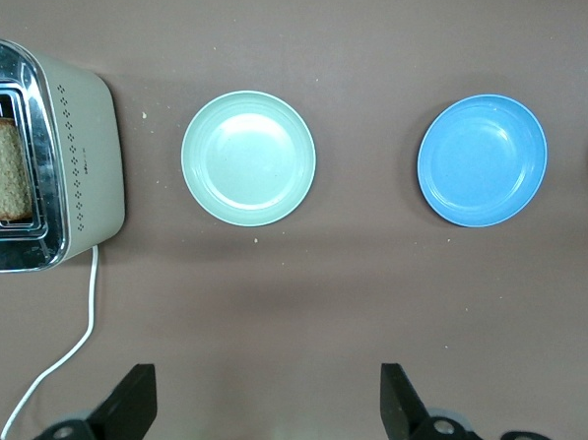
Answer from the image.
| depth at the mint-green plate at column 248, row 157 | 582 mm. |
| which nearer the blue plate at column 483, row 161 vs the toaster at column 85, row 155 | The toaster. |
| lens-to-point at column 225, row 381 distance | 662 mm. |
